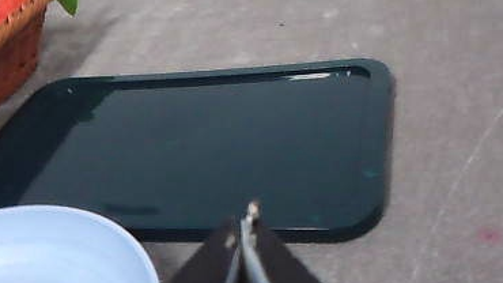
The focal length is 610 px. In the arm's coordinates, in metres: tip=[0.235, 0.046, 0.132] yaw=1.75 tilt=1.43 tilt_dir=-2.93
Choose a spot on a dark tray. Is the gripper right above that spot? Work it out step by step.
Dark tray: at (189, 148)
Going straight down, the gripper lands: below the picture
Gap right in the picture ≈ -0.052 m
Gap up in the picture ≈ 0.222 m
Picture right, in the arm's axes = (cos(yaw), sin(yaw)) = (cos(1.75), sin(1.75)) = (-0.178, 0.984)
Picture up, in the arm's axes = (-sin(yaw), cos(yaw)) = (-0.984, -0.178)
Move = gap right · picture right + gap up · picture up = -0.052 · (-0.178, 0.984) + 0.222 · (-0.984, -0.178) = (-0.209, -0.091) m
New position = tip + move = (0.235, 0.046) + (-0.209, -0.091) = (0.026, -0.045) m
Length of the move = √((-0.209)² + (-0.091)²) = 0.228 m
Lined up (within 0.02 m)? 0.228 ≥ 0.02, so no
